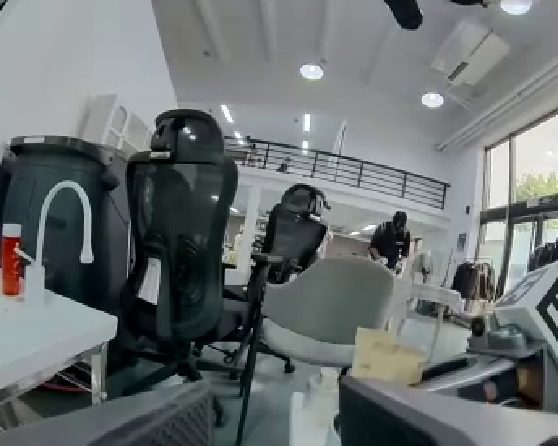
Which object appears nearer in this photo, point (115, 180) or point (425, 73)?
point (115, 180)

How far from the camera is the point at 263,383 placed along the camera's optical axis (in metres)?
1.19

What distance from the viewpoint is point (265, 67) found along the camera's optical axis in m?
5.77

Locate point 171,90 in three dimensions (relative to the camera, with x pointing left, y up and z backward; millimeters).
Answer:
(1462, 1881, -3119)

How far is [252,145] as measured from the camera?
636.4cm

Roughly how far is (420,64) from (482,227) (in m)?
3.78

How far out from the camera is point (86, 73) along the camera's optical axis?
1.70 m

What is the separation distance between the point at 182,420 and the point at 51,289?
1051 millimetres

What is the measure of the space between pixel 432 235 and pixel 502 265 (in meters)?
2.14

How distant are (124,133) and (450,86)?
5996mm

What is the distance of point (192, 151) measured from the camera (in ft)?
2.44

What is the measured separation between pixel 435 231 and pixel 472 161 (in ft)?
6.48

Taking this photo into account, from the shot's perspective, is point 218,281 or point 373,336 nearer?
point 373,336

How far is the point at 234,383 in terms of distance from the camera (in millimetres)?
1110

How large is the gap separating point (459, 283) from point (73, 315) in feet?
18.63

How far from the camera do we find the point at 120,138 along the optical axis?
2.12 meters

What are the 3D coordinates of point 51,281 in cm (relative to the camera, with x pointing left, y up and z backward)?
(85.3, -18.4, -69.9)

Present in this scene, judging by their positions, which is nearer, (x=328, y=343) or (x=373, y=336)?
(x=373, y=336)

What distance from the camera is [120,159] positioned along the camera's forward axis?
0.92 metres

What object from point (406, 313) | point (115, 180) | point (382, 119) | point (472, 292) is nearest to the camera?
point (115, 180)

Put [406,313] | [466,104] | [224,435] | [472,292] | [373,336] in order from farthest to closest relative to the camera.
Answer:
[466,104], [472,292], [406,313], [224,435], [373,336]

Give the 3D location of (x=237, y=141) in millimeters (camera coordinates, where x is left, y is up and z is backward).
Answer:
(1080, 2166, -6436)

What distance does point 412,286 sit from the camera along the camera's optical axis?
1914 millimetres
